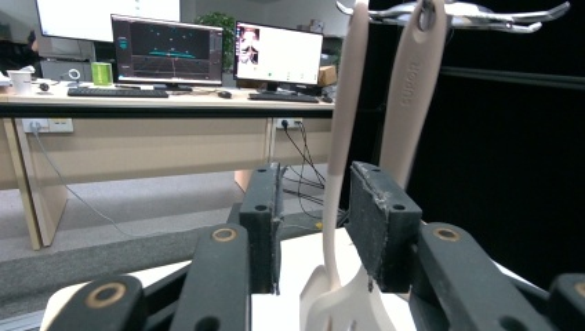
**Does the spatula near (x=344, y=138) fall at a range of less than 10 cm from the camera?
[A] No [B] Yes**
A

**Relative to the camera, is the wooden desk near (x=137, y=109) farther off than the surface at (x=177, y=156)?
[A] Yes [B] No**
B

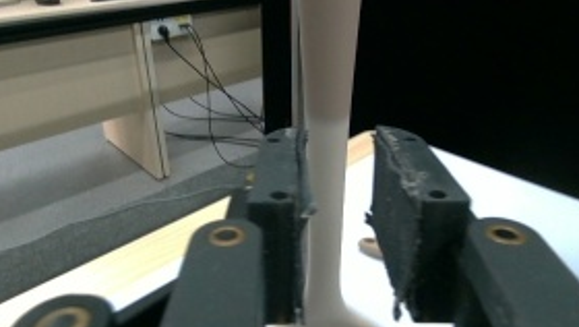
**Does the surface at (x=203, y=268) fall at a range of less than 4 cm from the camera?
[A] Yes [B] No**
B

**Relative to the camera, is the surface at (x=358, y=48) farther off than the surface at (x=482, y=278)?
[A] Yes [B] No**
A

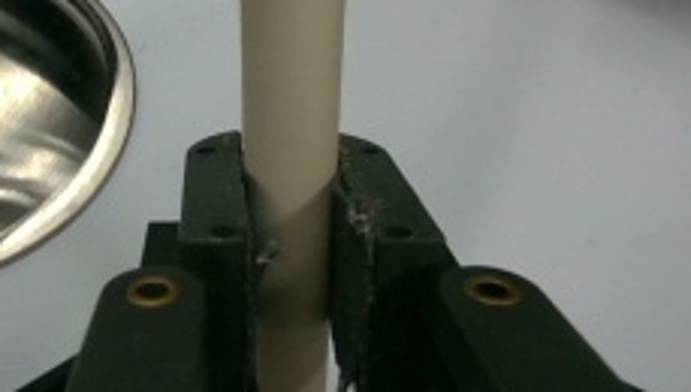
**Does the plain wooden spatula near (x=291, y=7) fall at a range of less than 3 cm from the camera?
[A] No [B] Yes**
A

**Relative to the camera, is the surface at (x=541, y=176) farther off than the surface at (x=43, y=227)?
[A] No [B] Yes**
B

